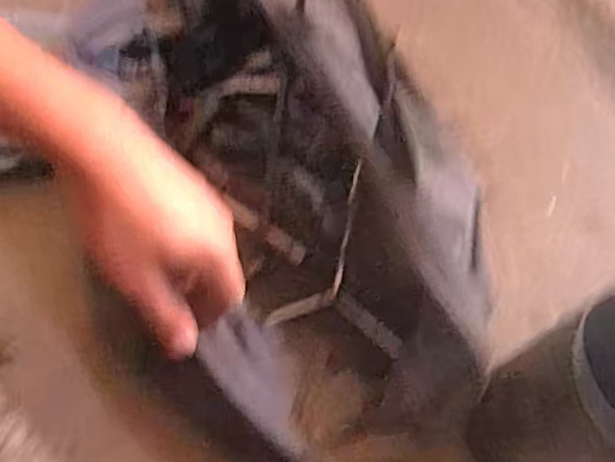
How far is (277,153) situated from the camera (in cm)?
64.5

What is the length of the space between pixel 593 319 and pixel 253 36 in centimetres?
43.1

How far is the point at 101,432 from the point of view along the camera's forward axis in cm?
54.3

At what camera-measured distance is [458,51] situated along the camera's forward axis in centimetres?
77.6

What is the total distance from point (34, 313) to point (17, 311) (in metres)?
0.017

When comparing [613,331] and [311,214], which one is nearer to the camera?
[613,331]

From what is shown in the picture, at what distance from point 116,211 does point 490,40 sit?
2.007 ft

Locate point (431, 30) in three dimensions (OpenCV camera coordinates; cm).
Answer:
(14.7, -24.0, 77.4)

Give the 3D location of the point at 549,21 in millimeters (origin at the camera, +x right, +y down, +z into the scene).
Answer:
(298, -260, 811)

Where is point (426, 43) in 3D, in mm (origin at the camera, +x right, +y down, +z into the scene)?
(140, -223, 767)

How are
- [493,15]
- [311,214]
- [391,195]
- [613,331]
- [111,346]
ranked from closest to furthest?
1. [613,331]
2. [391,195]
3. [111,346]
4. [311,214]
5. [493,15]

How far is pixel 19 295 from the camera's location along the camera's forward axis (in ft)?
1.862

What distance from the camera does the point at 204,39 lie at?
666mm

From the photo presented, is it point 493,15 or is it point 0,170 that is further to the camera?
point 493,15

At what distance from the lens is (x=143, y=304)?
0.342 metres

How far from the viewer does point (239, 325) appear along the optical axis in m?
0.513

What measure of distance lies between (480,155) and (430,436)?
0.324m

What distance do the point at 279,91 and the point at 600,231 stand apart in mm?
365

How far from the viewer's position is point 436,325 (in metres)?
0.515

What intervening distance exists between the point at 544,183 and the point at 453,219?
0.773 ft

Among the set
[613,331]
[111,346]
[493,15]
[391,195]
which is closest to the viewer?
[613,331]

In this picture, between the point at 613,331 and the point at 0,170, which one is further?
the point at 0,170

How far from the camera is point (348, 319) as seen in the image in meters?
0.578
